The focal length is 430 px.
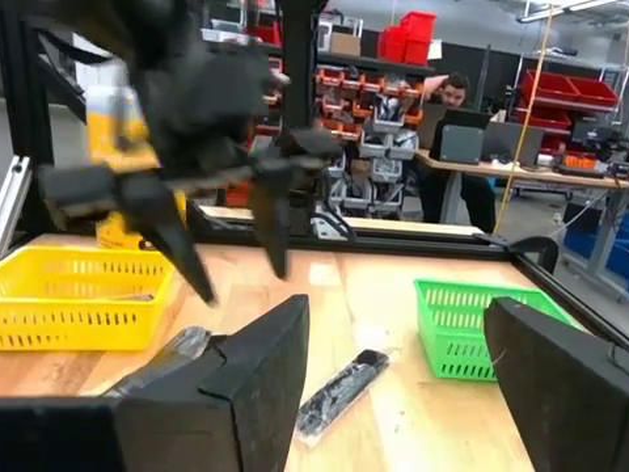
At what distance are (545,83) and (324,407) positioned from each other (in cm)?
429.8

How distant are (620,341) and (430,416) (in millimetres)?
272

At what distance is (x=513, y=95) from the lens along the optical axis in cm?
420.5

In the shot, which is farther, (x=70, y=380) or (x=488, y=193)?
(x=488, y=193)

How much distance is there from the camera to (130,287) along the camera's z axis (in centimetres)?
47.5

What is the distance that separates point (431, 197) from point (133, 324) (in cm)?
224.4

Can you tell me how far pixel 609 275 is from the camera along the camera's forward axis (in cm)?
287.1

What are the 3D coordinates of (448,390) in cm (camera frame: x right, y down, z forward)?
(12.3, 14.0, 37.5)

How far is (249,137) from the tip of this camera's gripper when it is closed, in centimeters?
19.2

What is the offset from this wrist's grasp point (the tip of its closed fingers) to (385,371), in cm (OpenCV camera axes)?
(4.7, 10.9, 28.8)

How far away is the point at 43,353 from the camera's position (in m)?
0.39

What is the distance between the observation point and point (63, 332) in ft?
1.24

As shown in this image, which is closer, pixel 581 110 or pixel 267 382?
pixel 267 382

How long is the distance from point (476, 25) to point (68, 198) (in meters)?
4.93

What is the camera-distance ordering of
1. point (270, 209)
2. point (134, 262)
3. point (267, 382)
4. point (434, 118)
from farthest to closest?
point (434, 118) > point (134, 262) > point (270, 209) > point (267, 382)

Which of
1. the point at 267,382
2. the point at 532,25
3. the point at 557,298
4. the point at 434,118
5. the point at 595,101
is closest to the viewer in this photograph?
the point at 267,382

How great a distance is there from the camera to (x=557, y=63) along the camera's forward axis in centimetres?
418.2

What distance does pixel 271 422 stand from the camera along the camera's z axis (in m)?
0.08

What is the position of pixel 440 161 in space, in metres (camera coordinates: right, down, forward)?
(0.655, -0.382, 2.142)

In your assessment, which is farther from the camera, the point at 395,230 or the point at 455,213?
the point at 455,213

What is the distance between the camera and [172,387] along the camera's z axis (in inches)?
2.48

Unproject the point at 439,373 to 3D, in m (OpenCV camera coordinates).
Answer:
(0.117, 0.128, 0.385)

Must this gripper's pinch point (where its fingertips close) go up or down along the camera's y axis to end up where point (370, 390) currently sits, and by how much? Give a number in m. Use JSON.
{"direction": "down", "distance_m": 0.116}

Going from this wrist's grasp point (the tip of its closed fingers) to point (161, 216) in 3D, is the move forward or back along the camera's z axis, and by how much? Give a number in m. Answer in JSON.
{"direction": "forward", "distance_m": 0.141}

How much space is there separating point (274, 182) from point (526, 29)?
508.0cm

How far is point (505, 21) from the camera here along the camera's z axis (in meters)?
4.26

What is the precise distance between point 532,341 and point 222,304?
43.9cm
